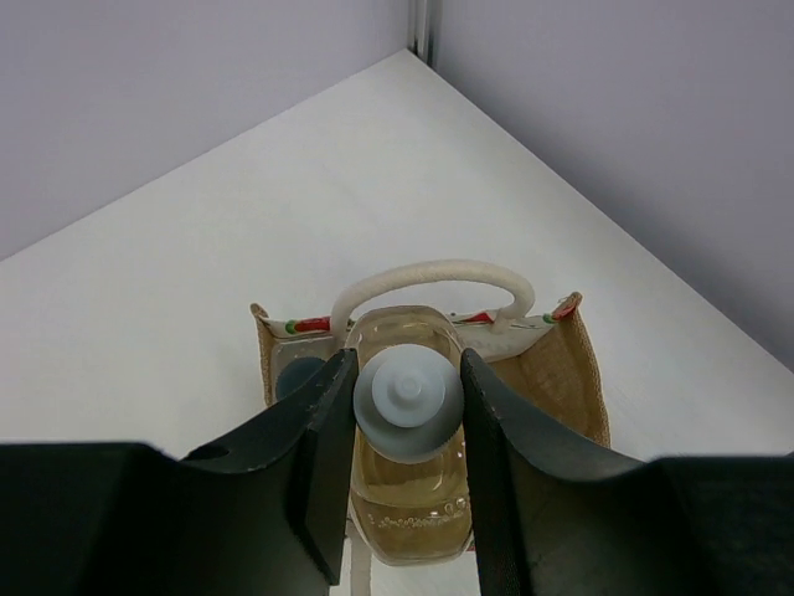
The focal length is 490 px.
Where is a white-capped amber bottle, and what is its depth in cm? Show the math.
Pixel: (410, 491)
Edges: (399, 307), (414, 562)
Size in pixels = sqrt((414 - 399)^2 + (562 - 307)^2) = 255 px
Physical size: about 8.7 cm
Distance = focal length * physical size / size in pixels = 490 * 8.7 / 255 = 16.7 cm
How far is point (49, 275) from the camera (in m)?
0.495
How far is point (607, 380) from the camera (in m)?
0.456
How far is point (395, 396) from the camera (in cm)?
12.4
